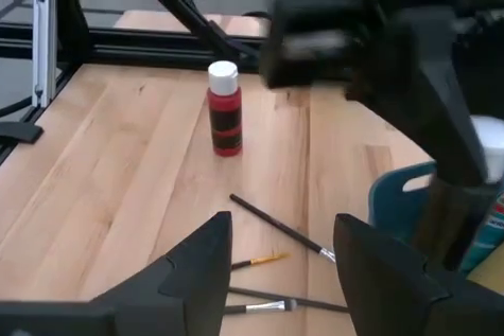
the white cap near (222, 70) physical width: 1.0in
